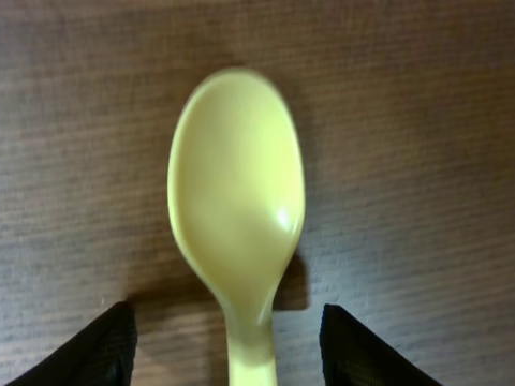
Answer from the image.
How far do the fingertips need to slide left or right to match up with the yellow spoon @ column 236, row 180?
Should be 0.002 m right.
Point the gripper at the yellow spoon @ column 236, row 180: going by the camera picture, up or down?
Up, in the camera frame.
How far from the camera would you say the yellow spoon @ column 236, row 180 is?
Maybe 0.082 m.
